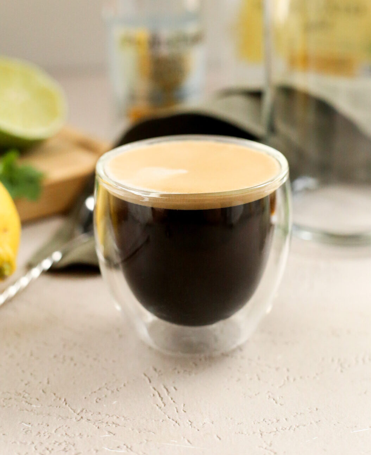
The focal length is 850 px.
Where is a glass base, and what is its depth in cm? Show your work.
Position in the image: (193, 338)
Edges: (143, 337), (244, 339)
Apparent size = √((244 − 143)² + (339 − 337)²) = 101 px
Physical size ≈ 3.6 cm
Distance = focal length × physical size ÷ apparent size = 850 × 3.6 ÷ 101 = 30.3 cm
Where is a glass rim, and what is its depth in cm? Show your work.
Position in the image: (192, 195)
Edges: (95, 169), (288, 167)
Apparent size = √((288 − 95)² + (169 − 167)²) = 193 px
Physical size ≈ 6.6 cm
Distance = focal length × physical size ÷ apparent size = 850 × 6.6 ÷ 193 = 29.1 cm
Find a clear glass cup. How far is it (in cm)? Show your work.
Position in the image: (192, 255)
Edges: (98, 253), (285, 257)
Apparent size = √((285 − 98)² + (257 − 253)²) = 187 px
Physical size ≈ 6.4 cm
Distance = focal length × physical size ÷ apparent size = 850 × 6.4 ÷ 187 = 29.1 cm
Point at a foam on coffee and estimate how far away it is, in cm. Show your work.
Position in the image: (194, 174)
Edges: (105, 172), (277, 174)
Apparent size = √((277 − 105)² + (174 − 172)²) = 172 px
Physical size ≈ 5.9 cm
Distance = focal length × physical size ÷ apparent size = 850 × 5.9 ÷ 172 = 29.2 cm
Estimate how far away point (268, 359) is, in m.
0.29
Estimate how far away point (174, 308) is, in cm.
28.9
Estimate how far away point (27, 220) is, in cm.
39.8
